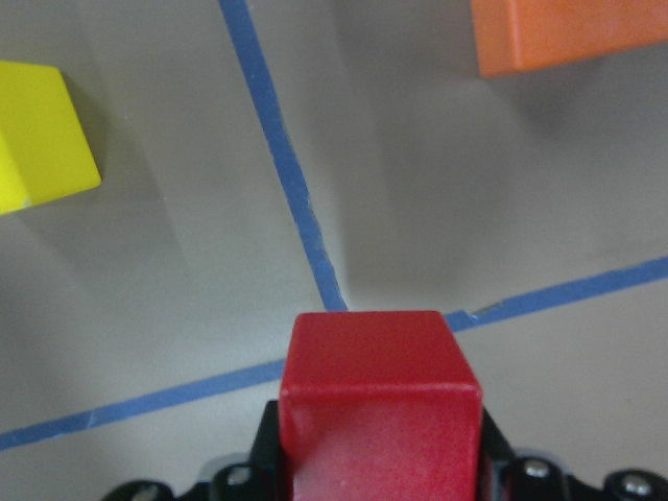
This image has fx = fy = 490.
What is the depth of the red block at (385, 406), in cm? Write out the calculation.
Real size ~ 5.0 cm
Endpoints: (279, 406), (481, 406)
Apparent size = 481 - 279 = 202 px
Distance from the camera = focal length * real size / apparent size = 490 * 5.0 / 202 = 12.1 cm
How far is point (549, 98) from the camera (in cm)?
18.6
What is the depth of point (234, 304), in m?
0.221
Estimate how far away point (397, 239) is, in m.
0.207
